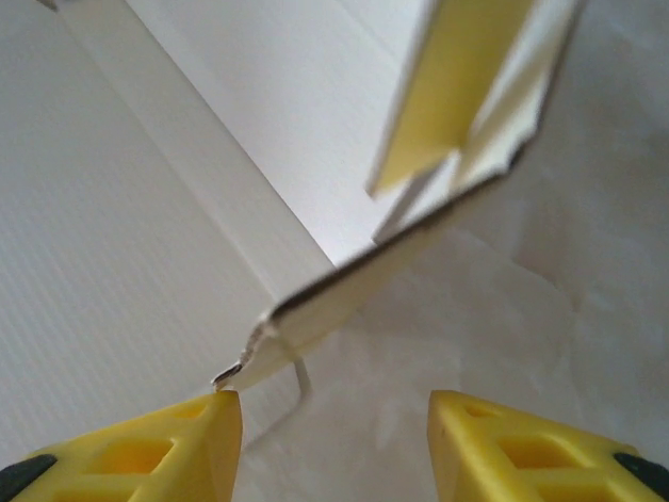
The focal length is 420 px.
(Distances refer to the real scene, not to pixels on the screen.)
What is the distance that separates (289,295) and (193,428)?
102mm

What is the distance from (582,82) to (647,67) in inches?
1.12

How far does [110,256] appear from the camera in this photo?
0.596 feet

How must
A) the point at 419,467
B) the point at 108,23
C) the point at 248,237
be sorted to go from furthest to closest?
the point at 108,23 > the point at 248,237 > the point at 419,467

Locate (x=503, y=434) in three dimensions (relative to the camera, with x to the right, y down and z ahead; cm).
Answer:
(2.9, 3.1, 7.1)

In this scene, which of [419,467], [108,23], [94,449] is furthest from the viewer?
[108,23]

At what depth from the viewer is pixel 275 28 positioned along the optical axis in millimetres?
198

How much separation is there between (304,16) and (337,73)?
3.5 cm

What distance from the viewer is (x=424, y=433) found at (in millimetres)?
160

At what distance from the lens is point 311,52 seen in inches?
7.65

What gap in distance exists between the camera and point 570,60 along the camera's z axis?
0.607 feet

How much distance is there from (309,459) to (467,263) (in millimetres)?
99

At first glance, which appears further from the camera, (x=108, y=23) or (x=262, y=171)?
(x=108, y=23)

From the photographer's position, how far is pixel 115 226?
0.604ft

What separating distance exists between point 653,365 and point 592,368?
2.3 cm

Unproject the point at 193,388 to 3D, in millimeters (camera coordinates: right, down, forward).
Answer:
(-57, 56, 168)

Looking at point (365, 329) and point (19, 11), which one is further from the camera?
point (19, 11)

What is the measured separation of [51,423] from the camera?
0.169 meters

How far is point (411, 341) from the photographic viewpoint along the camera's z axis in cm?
16.6

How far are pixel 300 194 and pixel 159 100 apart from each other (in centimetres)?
8.3

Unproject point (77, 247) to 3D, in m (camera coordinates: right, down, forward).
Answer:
(-0.114, -0.001, 0.183)

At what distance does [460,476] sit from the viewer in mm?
73

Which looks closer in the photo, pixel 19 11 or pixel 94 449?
pixel 94 449
